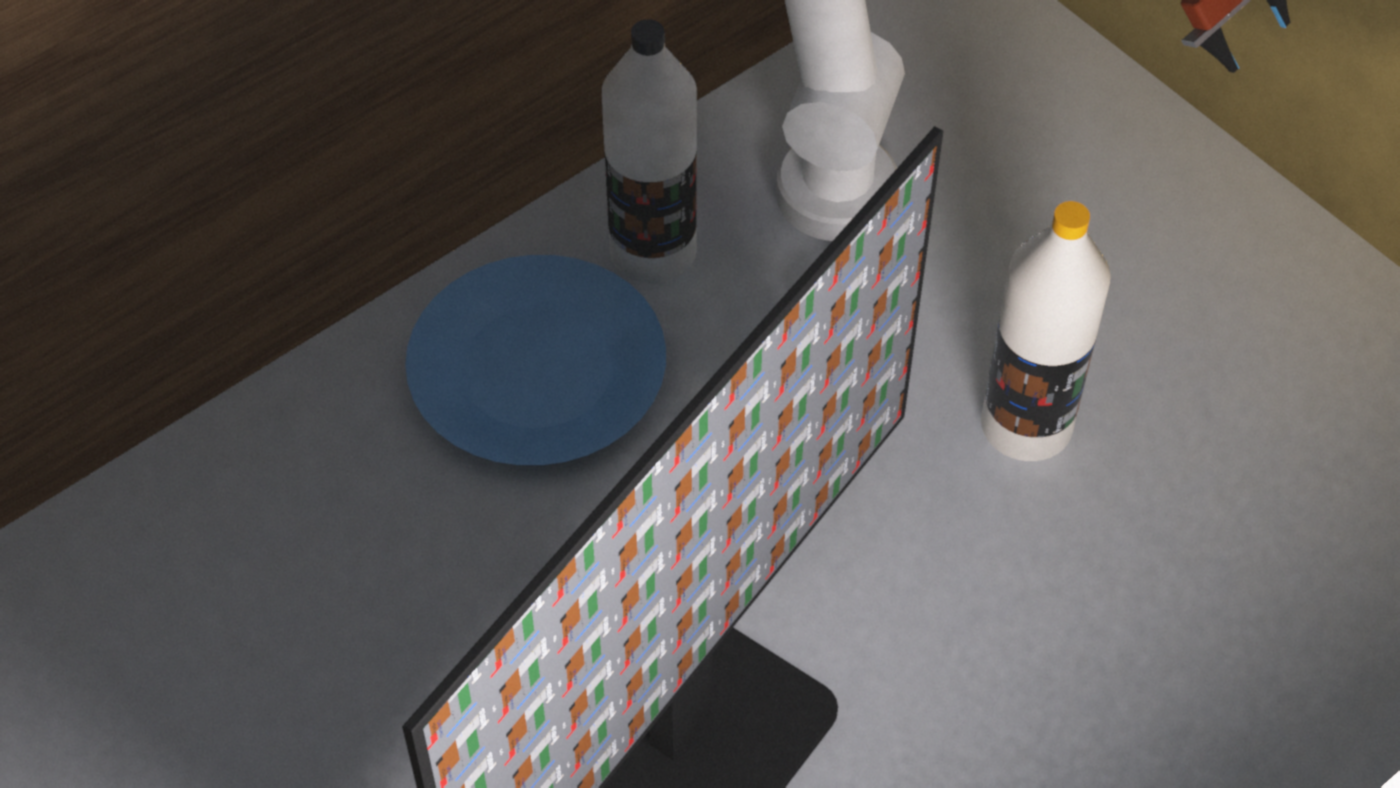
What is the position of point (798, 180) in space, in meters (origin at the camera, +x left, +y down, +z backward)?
(-0.100, -0.217, -2.253)

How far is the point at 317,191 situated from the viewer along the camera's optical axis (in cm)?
234.5

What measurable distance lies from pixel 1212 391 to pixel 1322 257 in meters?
0.212

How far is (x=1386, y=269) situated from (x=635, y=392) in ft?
2.524

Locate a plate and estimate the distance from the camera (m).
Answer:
[535,359], 2.162 m

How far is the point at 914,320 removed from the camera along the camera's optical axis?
1.823 meters

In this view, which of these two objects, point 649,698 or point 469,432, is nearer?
point 649,698

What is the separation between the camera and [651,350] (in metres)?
2.152

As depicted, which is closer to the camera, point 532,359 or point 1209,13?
point 1209,13

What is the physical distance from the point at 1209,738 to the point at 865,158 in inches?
25.02

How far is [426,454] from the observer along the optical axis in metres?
2.103

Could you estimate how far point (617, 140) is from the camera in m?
2.063

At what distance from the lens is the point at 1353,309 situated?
220.3 centimetres

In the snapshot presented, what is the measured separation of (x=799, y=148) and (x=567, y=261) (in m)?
0.257

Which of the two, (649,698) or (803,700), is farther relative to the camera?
(803,700)

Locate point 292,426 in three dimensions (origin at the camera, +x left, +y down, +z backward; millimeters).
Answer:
(389, 31, -2121)

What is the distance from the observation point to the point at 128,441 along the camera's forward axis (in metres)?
2.411

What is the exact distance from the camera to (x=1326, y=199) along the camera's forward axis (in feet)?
7.440
